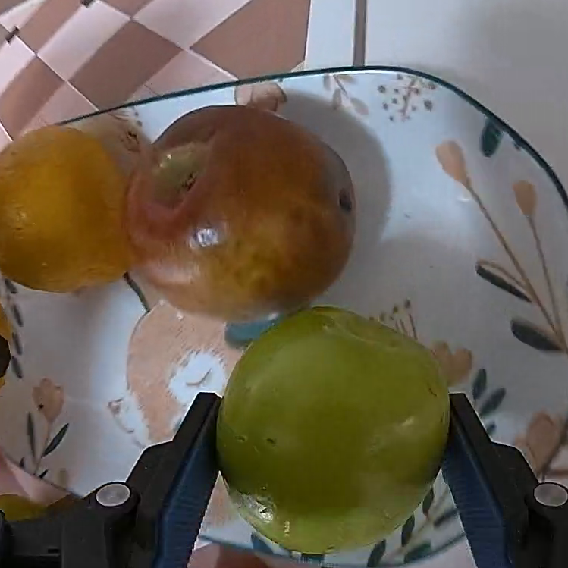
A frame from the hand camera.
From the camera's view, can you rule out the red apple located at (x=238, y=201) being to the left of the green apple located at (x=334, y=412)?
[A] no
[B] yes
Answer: A
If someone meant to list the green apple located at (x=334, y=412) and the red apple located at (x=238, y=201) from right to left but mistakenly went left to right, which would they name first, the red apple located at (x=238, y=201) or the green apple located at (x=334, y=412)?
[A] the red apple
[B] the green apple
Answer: A
